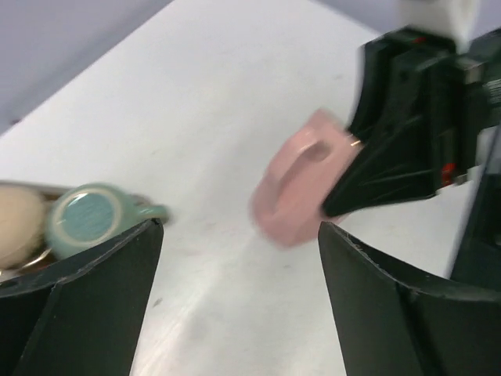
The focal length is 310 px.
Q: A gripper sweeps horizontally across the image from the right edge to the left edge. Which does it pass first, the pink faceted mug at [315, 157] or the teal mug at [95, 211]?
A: the pink faceted mug
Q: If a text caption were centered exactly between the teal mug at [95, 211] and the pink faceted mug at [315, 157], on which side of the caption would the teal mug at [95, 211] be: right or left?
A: left
